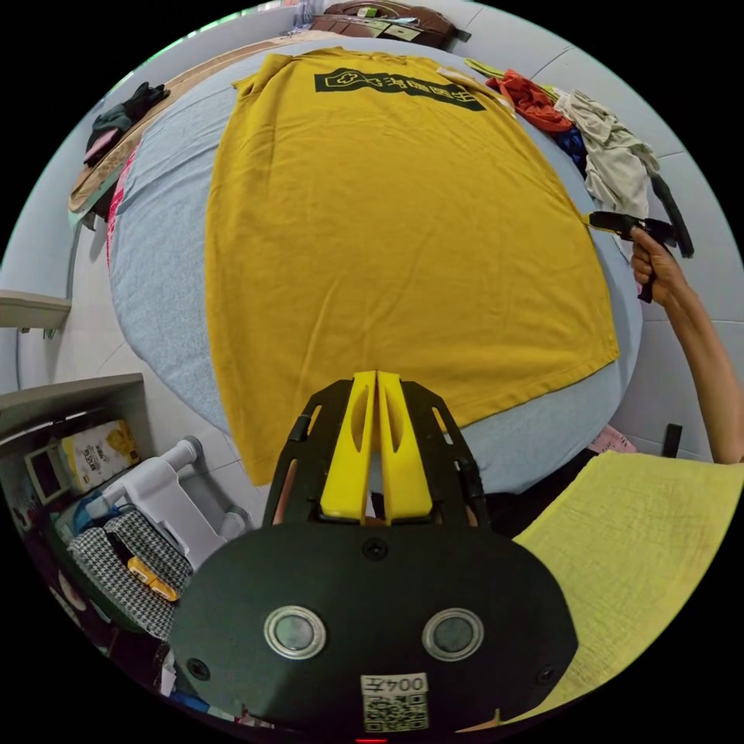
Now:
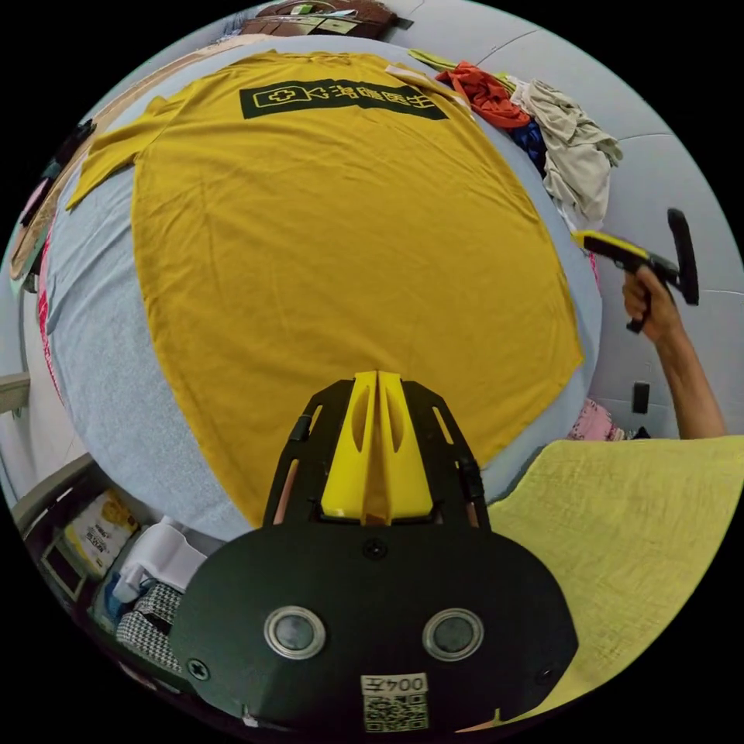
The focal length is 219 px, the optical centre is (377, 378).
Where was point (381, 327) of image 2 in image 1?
[398, 234]
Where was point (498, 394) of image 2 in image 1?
[517, 340]
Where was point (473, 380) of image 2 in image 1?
[488, 311]
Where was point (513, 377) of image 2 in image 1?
[535, 331]
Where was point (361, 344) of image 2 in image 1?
[377, 242]
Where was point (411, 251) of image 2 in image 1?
[435, 191]
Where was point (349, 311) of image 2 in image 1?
[372, 218]
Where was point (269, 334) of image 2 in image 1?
[302, 221]
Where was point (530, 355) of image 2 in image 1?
[557, 318]
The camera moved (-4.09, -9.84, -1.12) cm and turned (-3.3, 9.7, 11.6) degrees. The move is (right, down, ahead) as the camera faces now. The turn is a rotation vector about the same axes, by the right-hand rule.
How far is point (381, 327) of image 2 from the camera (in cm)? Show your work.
Same point in image 1: (398, 234)
Lens distortion: too large to triangulate
Estimated depth ≈ 17.8 cm
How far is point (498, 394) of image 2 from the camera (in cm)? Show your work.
Same point in image 1: (517, 340)
Lens distortion: too large to triangulate
Estimated depth ≈ 23.4 cm
